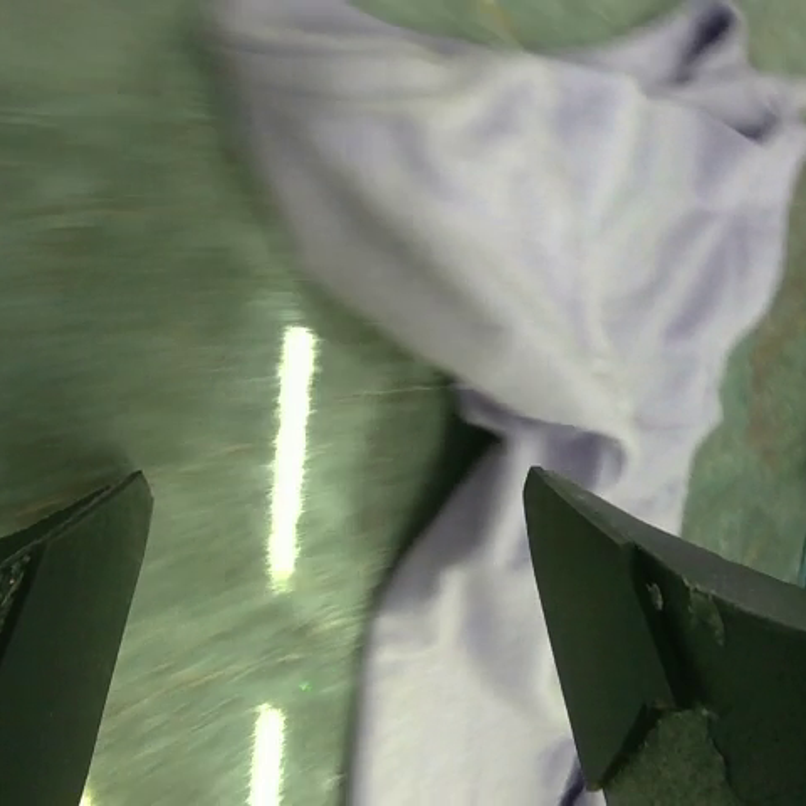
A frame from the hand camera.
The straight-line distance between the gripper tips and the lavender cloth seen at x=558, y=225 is 10.8 cm.
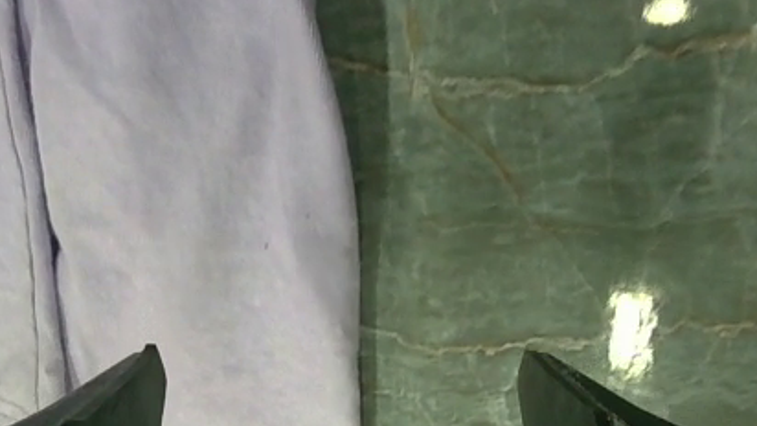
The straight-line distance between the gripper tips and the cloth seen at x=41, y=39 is 12.1 cm.
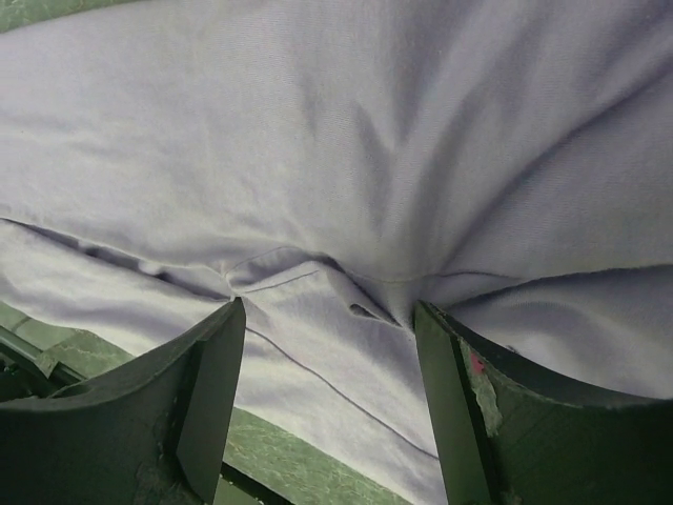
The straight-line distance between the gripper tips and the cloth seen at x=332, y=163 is 6.2 cm.
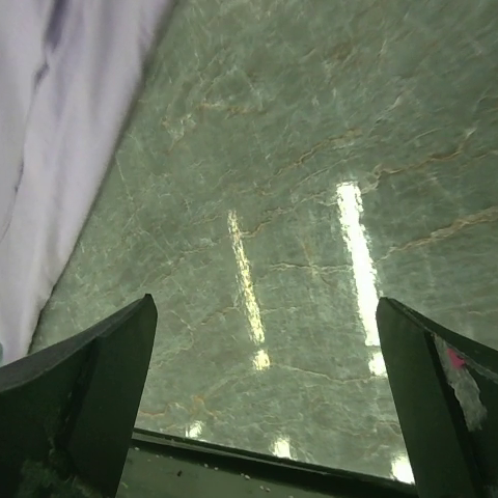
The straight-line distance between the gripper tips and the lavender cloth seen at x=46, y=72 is 32.1 cm.
